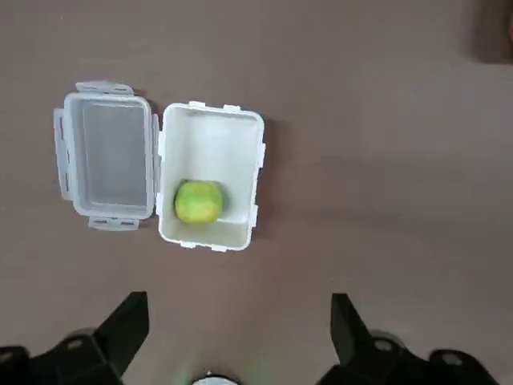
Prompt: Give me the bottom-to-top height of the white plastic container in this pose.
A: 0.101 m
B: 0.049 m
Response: A: 0.101 m

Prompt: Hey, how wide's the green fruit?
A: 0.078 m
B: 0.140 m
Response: A: 0.078 m

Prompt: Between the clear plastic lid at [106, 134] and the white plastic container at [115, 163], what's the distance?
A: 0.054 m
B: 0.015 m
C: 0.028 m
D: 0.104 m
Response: A: 0.054 m

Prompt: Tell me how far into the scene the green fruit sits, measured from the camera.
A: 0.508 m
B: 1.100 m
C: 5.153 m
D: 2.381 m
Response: A: 0.508 m

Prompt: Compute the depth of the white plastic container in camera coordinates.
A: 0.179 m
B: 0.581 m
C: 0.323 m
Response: B: 0.581 m

